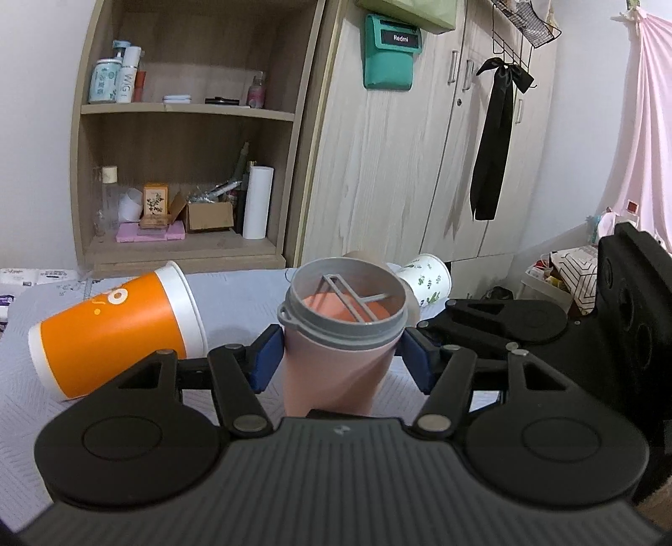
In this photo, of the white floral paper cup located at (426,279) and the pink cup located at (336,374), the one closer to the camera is the pink cup.
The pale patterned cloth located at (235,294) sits 13.9 in from the camera.
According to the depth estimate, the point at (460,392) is 2.8 in from the camera.
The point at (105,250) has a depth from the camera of 21.4 in.
